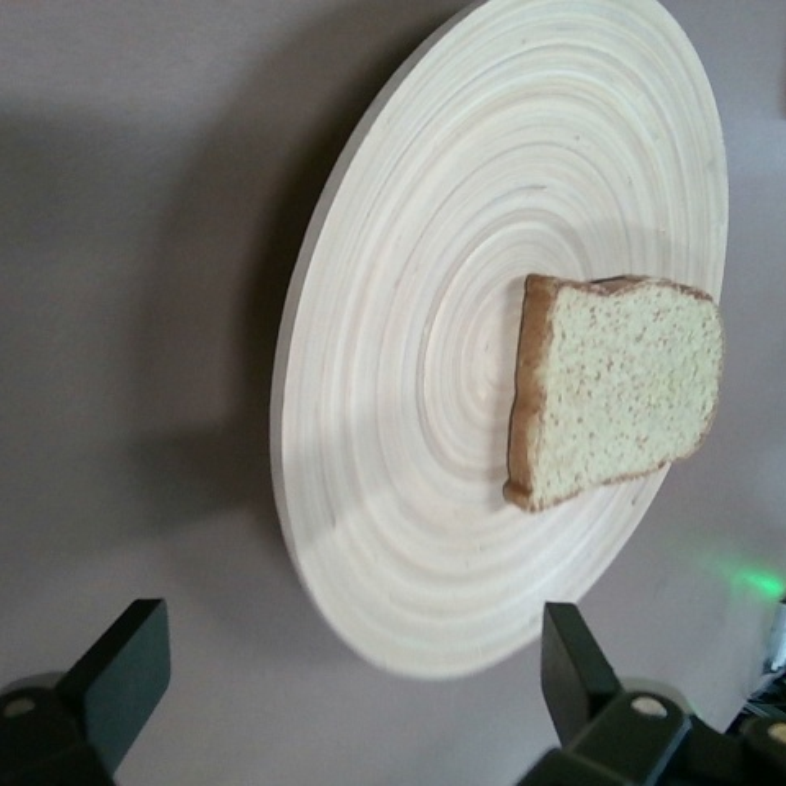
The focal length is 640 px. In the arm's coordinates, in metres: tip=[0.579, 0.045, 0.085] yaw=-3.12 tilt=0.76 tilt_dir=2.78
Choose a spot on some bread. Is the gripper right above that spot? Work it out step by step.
Bread: pixel (621, 356)
Where the gripper would land: (201, 515)
Error right in the image ≈ 0.218 m
Error up in the image ≈ 0.021 m
Image right, in the arm's axes = (cos(yaw), sin(yaw)) = (cos(-3.12), sin(-3.12)) = (-1.000, -0.022)
Image up, in the arm's axes = (-sin(yaw), cos(yaw)) = (0.022, -1.000)
Move = error right × image right + error up × image up = 0.218 × (-1.000, -0.022) + 0.021 × (0.022, -1.000) = (-0.218, -0.026) m
New position = tip + move = (0.579, 0.045) + (-0.218, -0.026) = (0.361, 0.019) m
Length of the move = √((-0.218)² + (-0.026)²) = 0.220 m
Lined up (within 0.02 m)? 0.220 ≥ 0.02, so no
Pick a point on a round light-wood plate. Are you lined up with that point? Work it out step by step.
Round light-wood plate: pixel (544, 140)
Where the gripper would land: (201, 515)
Error right in the image ≈ 0.160 m
Error up in the image ≈ 0.125 m
Image right, in the arm's axes = (cos(yaw), sin(yaw)) = (cos(-3.12), sin(-3.12)) = (-1.000, -0.022)
Image up, in the arm's axes = (-sin(yaw), cos(yaw)) = (0.022, -1.000)
Move = error right × image right + error up × image up = 0.160 × (-1.000, -0.022) + 0.125 × (0.022, -1.000) = (-0.157, -0.129) m
New position = tip + move = (0.579, 0.045) + (-0.157, -0.129) = (0.422, -0.084) m
Length of the move = √((-0.157)² + (-0.129)²) = 0.203 m
Lined up (within 0.02 m)? 0.203 ≥ 0.02, so no
